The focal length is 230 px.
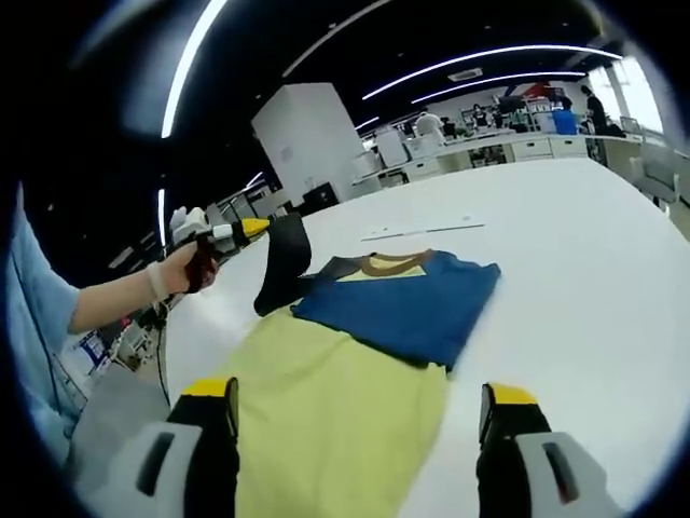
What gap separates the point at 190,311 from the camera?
32.22 inches

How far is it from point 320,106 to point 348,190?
143.9 centimetres

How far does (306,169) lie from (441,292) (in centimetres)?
319.1

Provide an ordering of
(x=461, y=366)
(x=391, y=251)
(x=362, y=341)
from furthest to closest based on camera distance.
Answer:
(x=391, y=251) → (x=362, y=341) → (x=461, y=366)

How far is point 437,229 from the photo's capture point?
0.427 metres

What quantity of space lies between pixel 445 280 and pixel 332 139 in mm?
3253

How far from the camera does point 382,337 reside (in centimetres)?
23.6

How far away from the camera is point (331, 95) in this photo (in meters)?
2.749

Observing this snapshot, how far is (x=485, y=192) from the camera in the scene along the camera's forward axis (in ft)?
1.654

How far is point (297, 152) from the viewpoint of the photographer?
284.9 cm

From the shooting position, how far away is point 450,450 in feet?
0.368

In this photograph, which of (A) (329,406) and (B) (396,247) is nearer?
(A) (329,406)

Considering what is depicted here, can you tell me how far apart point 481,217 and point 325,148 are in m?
2.956

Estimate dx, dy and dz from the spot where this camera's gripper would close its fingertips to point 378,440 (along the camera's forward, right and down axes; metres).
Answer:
(0.012, 0.006, 0.070)

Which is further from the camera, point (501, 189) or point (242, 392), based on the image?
point (501, 189)

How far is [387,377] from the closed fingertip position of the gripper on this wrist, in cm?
7.7

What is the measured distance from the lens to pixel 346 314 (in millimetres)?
305

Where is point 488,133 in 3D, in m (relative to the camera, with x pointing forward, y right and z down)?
(3.791, 3.029, -3.274)

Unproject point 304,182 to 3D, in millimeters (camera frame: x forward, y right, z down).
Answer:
(3075, -760, -1367)

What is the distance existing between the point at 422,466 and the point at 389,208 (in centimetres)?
71.6

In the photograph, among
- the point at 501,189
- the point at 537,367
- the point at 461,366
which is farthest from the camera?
the point at 501,189

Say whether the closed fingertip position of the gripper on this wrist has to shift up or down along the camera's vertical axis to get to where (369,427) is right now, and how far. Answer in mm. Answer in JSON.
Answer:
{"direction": "down", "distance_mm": 66}

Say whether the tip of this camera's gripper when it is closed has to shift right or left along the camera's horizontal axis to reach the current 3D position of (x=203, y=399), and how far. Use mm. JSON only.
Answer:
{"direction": "left", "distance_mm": 76}

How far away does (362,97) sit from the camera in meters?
4.136

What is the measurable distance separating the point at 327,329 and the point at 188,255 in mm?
255

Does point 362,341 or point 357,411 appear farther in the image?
point 362,341

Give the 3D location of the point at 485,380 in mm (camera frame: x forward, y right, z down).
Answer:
(147, 103, 83)
